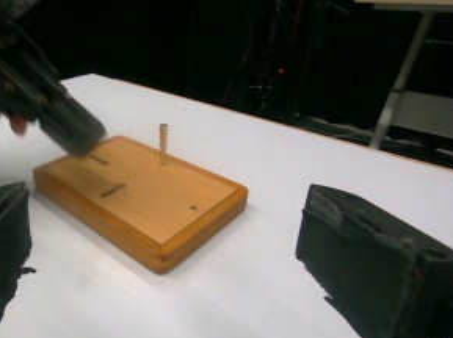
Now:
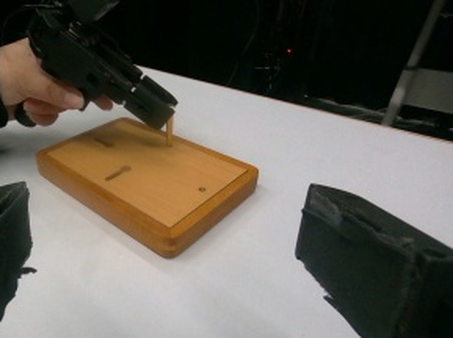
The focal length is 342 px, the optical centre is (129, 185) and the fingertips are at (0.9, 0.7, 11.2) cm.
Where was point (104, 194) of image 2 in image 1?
[99, 211]
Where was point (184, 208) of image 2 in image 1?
[176, 225]
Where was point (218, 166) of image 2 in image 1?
[209, 185]
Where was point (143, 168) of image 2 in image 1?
[137, 186]
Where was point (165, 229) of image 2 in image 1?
[157, 245]
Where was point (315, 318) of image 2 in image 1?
[305, 330]
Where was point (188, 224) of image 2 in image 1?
[180, 241]
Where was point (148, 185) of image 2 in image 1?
[141, 202]
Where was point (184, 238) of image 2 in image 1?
[175, 255]
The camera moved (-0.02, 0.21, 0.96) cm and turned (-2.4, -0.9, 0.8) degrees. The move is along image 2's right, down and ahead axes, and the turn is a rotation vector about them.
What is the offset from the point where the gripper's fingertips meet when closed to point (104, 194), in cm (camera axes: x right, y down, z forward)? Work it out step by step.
In image 1: (99, 211)
Lens distortion: small
Corrected for the turn = (99, 211) rotated by (2.4, 0.9, -0.8) degrees = (105, 197)
Parallax in y = 197 - 194 = 3 px, too small to triangulate
Depth ~ 27.0 cm
Right of the camera = (x - centre x) * depth / focal length = (104 - 129) * 27.0 / 342 = -2.0 cm
Down from the camera = (y - centre y) * depth / focal length = (194 - 185) * 27.0 / 342 = 0.7 cm
From the fingertips = (right, down, depth) - fingertips = (-2.0, 0.7, 27.0) - (0.9, 0.7, 11.2) = (-2.9, 0.0, 15.8) cm
Between the fingers? no
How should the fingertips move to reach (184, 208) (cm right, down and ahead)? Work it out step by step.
In image 1: (176, 225)
Lens distortion: small
Corrected for the turn = (176, 225) rotated by (2.4, 0.9, -0.8) degrees = (182, 210)
Parallax in x = 182 - 184 = -2 px, too small to triangulate
Depth ~ 24.9 cm
Right of the camera = (x - centre x) * depth / focal length = (184 - 129) * 24.9 / 342 = 4.0 cm
Down from the camera = (y - centre y) * depth / focal length = (208 - 185) * 24.9 / 342 = 1.7 cm
From the fingertips = (right, down, depth) - fingertips = (4.0, 1.7, 24.9) - (0.9, 0.7, 11.2) = (3.1, 1.0, 13.7) cm
Between the fingers? no
